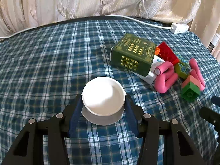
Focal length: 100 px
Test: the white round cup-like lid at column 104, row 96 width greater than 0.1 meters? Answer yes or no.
no

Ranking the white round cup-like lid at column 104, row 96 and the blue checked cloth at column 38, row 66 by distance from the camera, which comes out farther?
The blue checked cloth, it's more distant.

